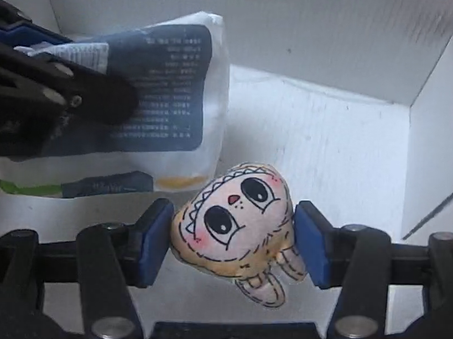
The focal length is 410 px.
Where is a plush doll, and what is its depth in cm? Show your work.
Pixel: (240, 228)
Edge pixels: (221, 278), (280, 174)
Size in the image = √((280 - 221)² + (278 - 174)²) = 120 px
Real size ≈ 4.3 cm
Distance = focal length · real size / size in the image = 410 · 4.3 / 120 = 14.7 cm
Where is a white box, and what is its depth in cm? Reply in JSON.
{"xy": [301, 1], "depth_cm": 23.5}
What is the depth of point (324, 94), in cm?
28.1
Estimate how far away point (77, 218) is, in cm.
22.6
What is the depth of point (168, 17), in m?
0.272
